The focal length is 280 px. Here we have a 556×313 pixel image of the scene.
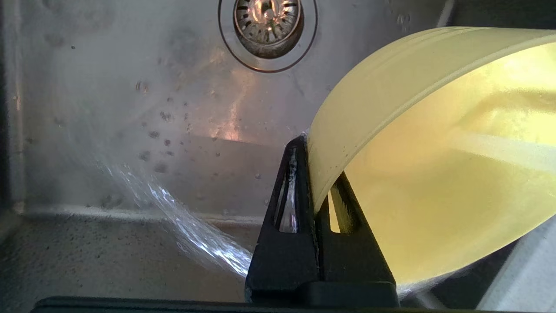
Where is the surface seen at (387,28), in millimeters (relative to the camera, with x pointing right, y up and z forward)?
(151, 187, 397)

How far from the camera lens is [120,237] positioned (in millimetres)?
326

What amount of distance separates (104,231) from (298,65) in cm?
31.3

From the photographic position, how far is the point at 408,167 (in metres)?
0.18

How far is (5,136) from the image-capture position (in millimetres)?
264

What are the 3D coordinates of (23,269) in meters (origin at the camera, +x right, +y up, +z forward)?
(-0.244, -0.103, 0.263)

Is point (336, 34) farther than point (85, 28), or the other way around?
point (336, 34)

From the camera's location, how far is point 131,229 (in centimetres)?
34.0

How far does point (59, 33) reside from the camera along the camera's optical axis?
0.27m

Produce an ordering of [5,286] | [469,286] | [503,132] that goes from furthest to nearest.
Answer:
[469,286] → [5,286] → [503,132]

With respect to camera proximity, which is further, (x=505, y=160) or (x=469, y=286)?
(x=469, y=286)

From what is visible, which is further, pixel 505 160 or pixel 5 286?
pixel 5 286

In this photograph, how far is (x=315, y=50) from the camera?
373mm

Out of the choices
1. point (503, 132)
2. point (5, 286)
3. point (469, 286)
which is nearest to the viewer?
point (503, 132)

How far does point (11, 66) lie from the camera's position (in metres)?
0.26

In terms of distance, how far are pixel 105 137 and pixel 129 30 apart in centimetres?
12.1

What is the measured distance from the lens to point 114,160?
0.33 metres

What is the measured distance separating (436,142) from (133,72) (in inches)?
11.92

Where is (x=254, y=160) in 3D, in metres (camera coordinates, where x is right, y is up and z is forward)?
(-0.036, 0.000, 0.399)

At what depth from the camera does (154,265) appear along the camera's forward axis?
0.31m

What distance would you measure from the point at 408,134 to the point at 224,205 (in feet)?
0.95

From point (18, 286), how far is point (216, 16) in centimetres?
32.8

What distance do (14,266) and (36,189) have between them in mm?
82
